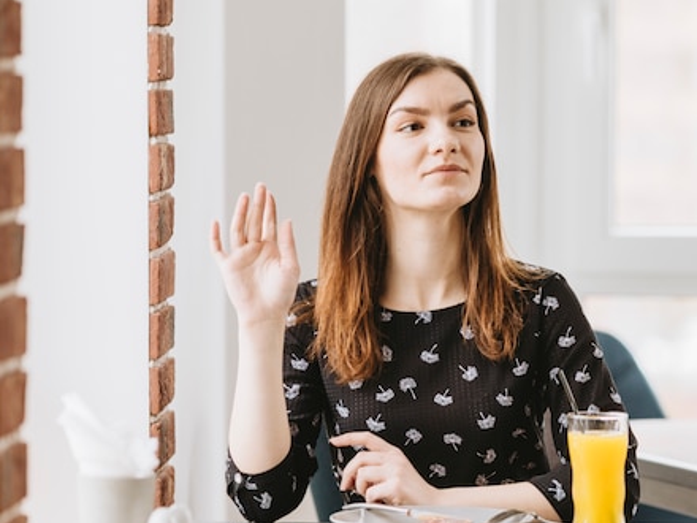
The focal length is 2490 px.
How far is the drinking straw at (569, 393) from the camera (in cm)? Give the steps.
Endpoints: (558, 368), (576, 413)
Actual span ~ 6.2 cm
Span in the image = sqrt((576 - 558)**2 + (413 - 368)**2) = 48 px
Depth = focal length * actual span / span in the image = 2490 * 6.2 / 48 = 321.6 cm
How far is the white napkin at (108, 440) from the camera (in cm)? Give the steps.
Endpoints: (57, 419), (153, 475)
Actual span ~ 11.6 cm
Span in the image = sqrt((153 - 57)**2 + (475 - 419)**2) = 111 px
Depth = focal length * actual span / span in the image = 2490 * 11.6 / 111 = 260.2 cm
